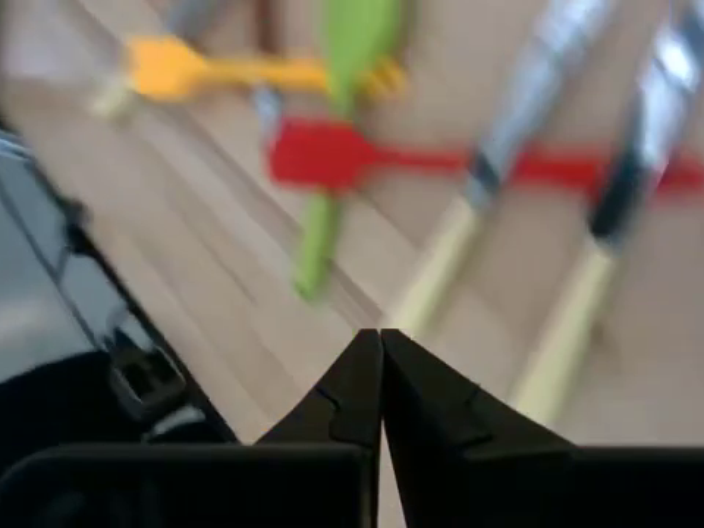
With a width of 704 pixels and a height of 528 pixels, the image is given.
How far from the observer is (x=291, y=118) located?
0.30 m

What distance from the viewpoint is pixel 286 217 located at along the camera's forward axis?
31.5 centimetres

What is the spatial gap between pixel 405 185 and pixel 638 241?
0.11m

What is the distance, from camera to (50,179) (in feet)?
1.62

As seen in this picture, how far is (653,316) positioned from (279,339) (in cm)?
22.6

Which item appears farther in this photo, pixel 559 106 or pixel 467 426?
pixel 559 106

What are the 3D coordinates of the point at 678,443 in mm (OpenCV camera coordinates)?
(145, 80, 215)

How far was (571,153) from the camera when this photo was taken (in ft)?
0.69

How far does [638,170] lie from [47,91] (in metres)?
0.52

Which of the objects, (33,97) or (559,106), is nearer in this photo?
(559,106)

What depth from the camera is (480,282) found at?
24.9 centimetres

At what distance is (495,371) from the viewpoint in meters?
0.25

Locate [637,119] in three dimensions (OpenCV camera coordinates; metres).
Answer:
(0.116, -0.059, 0.197)

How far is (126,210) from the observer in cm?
41.9

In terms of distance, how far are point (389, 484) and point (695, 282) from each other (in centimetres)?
20.8

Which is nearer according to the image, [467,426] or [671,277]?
[467,426]

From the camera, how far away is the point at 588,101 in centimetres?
20.8

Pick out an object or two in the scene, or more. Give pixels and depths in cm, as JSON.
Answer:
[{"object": "red spatula", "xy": [343, 153], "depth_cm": 25.8}, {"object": "yellow spatula", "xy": [175, 66], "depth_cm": 31.3}]
